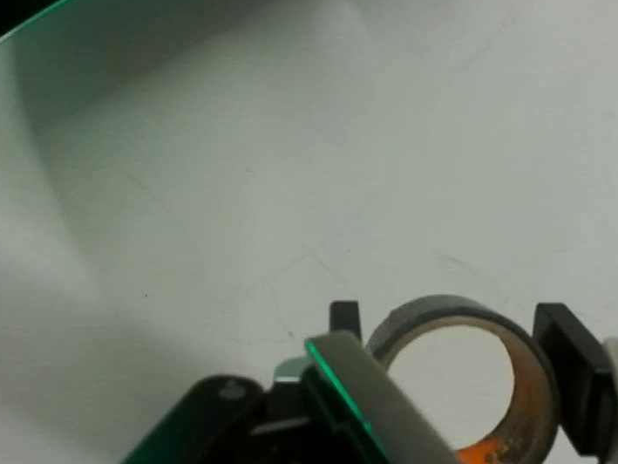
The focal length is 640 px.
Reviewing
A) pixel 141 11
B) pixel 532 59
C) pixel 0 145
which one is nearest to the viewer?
pixel 532 59

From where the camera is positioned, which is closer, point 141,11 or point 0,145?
point 141,11

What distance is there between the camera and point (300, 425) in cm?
11.2

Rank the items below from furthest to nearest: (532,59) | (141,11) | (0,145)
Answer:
(0,145)
(141,11)
(532,59)

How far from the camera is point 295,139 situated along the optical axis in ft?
0.83

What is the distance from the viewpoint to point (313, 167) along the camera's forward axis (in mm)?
254

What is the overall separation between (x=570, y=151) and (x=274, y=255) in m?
0.12

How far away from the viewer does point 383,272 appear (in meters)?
0.26

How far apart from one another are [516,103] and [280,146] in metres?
0.09

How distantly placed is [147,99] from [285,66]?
58 millimetres

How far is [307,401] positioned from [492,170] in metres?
0.15

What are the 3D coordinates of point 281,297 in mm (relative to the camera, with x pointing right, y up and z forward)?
(-11, -28, 270)

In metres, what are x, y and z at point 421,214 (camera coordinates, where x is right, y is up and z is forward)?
(0.044, 0.007, 0.250)

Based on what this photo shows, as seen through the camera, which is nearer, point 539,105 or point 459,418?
point 539,105

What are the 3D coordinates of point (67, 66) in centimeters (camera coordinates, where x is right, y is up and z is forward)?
(-9.7, 6.6, 26.3)

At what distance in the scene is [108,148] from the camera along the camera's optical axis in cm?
26.8

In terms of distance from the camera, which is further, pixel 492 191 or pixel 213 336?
pixel 213 336

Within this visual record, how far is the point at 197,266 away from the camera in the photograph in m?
0.27

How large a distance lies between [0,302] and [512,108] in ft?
0.78

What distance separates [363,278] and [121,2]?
0.14 m

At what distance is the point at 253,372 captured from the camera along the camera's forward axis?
28.0cm

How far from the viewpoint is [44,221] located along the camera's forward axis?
282 millimetres

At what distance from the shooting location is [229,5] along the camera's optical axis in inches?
9.66
